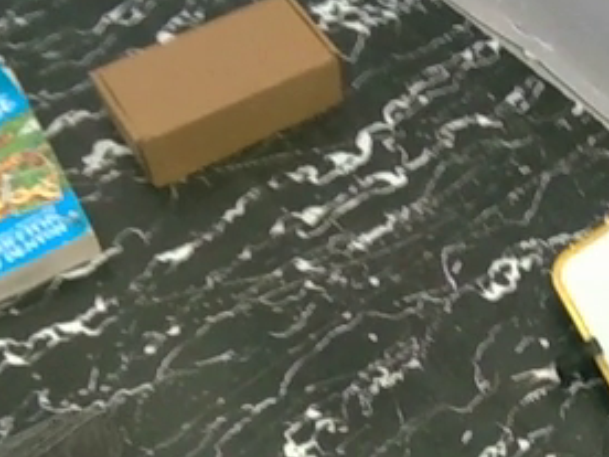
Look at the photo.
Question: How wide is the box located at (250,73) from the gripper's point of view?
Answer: Roughly 11.0 cm.

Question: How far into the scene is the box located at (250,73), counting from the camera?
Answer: Approximately 70.1 cm.

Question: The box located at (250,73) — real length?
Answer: 18.6 cm, roughly.

